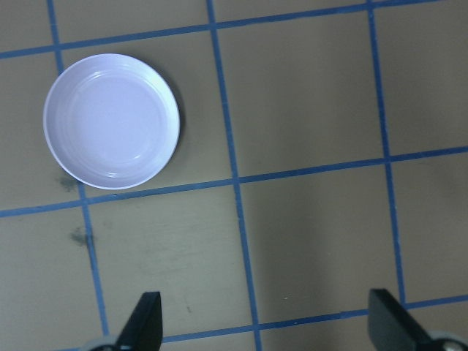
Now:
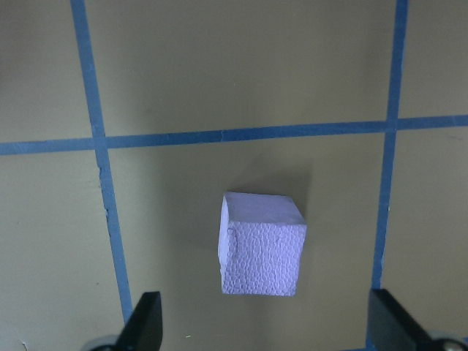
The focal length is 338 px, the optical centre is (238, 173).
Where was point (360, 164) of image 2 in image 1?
[374, 182]
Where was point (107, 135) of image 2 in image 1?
[239, 176]
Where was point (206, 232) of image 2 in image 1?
[292, 227]
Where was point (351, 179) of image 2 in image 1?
[370, 191]
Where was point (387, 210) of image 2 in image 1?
[394, 208]
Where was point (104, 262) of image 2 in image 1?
[236, 249]
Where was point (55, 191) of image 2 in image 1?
[212, 208]
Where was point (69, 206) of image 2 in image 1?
[218, 216]
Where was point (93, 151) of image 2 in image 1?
[232, 185]
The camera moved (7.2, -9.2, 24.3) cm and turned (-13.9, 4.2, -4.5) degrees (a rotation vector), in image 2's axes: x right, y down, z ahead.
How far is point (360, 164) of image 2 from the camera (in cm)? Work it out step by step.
Same point in image 1: (374, 182)
Lens distortion: small
Without the rotation = (374, 182) rotated by (13.9, -4.2, 4.5) degrees = (350, 110)
Shift in y = 110 - 164 = -54 px
Pixels from centre = 110 - 173 = -63 px
Depth = (focal length * move down - pixels from centre * move ahead) / shift = (338 * (-9.2) - (-63) * 24.3) / (-54) = (-3109.6 - (-1530.9)) / (-54) = -1578.7 / (-54) = 29.2 cm
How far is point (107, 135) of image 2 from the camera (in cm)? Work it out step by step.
Same point in image 1: (239, 176)
Lens distortion: small
Without the rotation = (239, 176) rotated by (13.9, -4.2, 4.5) degrees = (217, 92)
Shift in x = 217 - 107 = 110 px
Pixels from centre = 217 - 238 = -21 px
Depth = (focal length * move right - pixels from centre * move ahead) / shift = (338 * 7.2 - (-21) * 24.3) / 110 = (2433.6 - (-510.3)) / 110 = 2943.9 / 110 = 26.8 cm
